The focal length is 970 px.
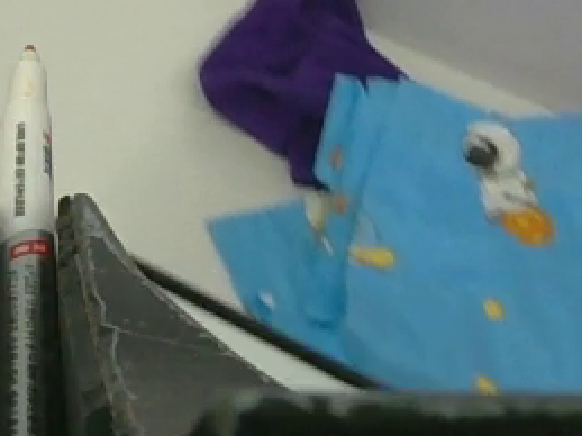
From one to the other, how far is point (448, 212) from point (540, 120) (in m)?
0.097

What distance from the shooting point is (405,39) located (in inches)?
30.78

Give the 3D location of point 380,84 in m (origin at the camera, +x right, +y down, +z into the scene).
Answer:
(0.055, -0.087, 0.656)

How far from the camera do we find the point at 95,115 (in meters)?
0.661

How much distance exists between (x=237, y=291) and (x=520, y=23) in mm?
299

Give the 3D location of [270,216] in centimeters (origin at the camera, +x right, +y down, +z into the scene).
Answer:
(-1.5, -0.1, 64.1)

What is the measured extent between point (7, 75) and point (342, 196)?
25.1cm

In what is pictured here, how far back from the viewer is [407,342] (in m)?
0.578

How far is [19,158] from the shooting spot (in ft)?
0.529

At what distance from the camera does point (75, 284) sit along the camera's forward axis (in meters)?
0.105

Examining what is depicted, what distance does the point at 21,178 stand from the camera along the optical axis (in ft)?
0.504

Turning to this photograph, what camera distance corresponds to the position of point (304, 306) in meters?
0.602

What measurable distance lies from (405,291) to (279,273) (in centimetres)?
7.3

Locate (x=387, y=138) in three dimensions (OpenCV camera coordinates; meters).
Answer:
(0.057, -0.051, 0.643)

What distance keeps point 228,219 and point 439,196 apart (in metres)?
0.128

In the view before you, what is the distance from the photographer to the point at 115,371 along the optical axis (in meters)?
0.081

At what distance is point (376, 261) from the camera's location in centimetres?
60.8

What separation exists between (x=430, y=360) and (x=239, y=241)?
13.0 cm
